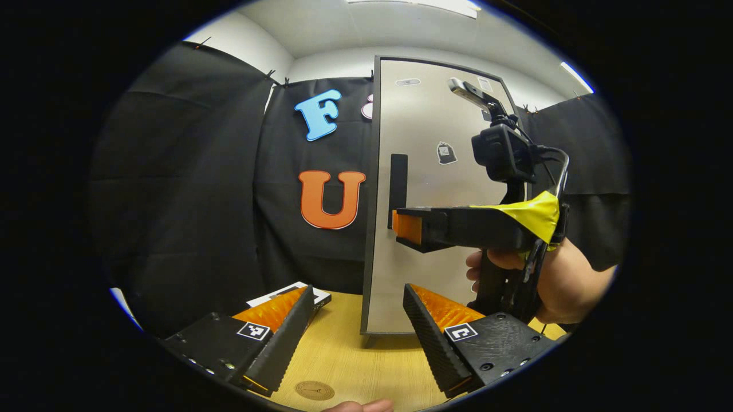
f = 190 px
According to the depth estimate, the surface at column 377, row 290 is 35.3 cm from the camera.
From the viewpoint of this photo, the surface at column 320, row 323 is 51.9 cm away.
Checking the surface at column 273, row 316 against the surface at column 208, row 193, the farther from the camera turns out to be the surface at column 208, row 193.
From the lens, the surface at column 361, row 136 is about 82.3 cm away.
